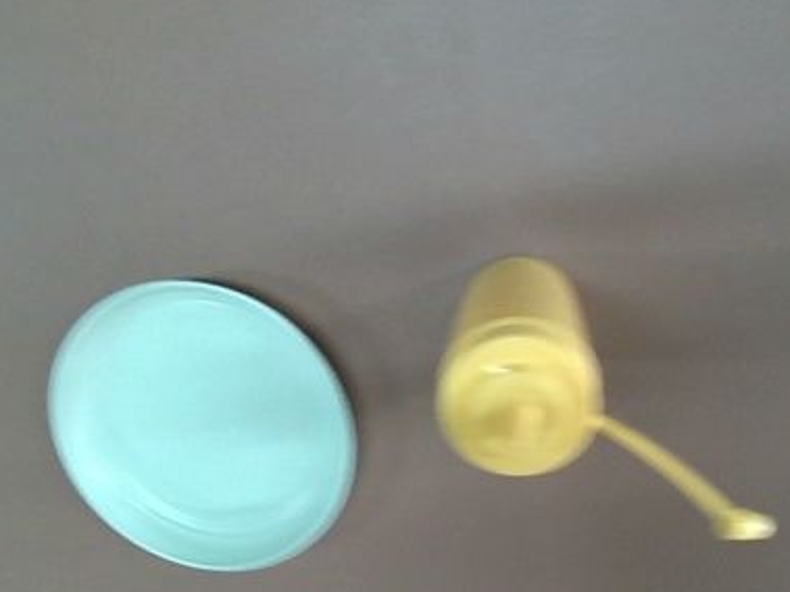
The breadth of the mint-green plate at (201, 417) is about 203 millimeters.
The camera is separated from the mint-green plate at (201, 417) by 530 millimeters.
